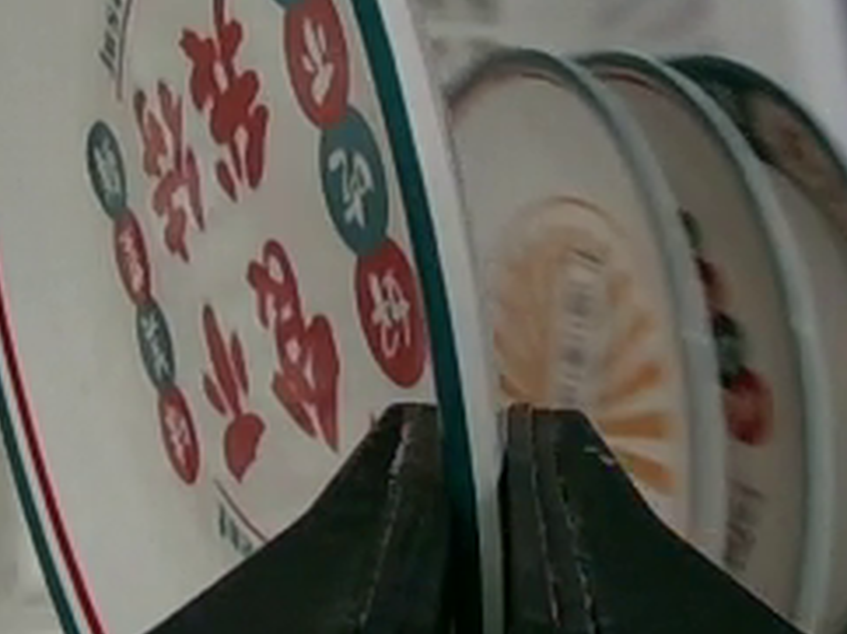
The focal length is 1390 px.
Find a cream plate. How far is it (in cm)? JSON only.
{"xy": [729, 211], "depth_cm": 30.7}
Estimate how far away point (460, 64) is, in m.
0.50
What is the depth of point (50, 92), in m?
0.25
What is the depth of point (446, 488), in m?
0.12
